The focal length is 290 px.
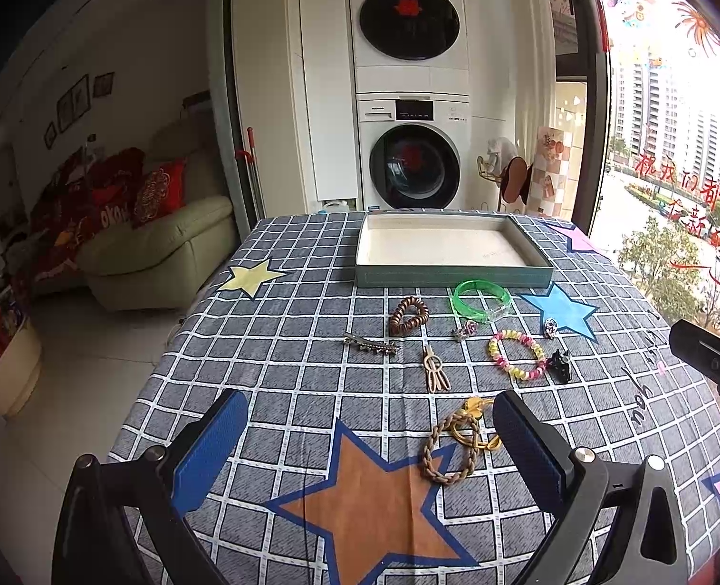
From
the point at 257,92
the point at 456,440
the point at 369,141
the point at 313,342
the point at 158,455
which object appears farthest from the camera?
the point at 369,141

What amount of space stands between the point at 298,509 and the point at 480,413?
0.172 metres

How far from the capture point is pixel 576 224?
1.113 meters

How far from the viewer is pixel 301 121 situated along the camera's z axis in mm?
1223

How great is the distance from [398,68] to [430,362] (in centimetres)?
149.1

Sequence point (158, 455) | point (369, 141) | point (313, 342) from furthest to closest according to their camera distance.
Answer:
point (369, 141)
point (313, 342)
point (158, 455)

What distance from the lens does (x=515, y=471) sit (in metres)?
0.179

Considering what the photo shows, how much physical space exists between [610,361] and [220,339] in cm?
48.7

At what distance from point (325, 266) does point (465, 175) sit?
133.8cm

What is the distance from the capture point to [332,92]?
1274 mm

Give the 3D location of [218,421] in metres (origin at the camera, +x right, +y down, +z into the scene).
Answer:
(-0.048, 0.042, 0.083)

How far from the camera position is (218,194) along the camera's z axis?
1.344 metres

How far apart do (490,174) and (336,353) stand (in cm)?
141.2

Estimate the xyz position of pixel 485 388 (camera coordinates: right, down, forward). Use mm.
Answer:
(121, 91, 252)

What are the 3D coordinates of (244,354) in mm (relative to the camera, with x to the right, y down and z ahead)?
(-135, 70, 316)

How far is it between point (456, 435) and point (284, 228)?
53.8 cm

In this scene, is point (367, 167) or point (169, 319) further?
point (367, 167)

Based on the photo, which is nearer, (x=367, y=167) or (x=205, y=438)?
(x=205, y=438)

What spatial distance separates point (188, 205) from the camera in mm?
1132

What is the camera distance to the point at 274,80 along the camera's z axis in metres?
0.987

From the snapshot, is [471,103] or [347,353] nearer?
[347,353]

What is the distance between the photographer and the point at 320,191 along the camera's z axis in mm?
1614

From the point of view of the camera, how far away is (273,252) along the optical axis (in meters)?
0.524
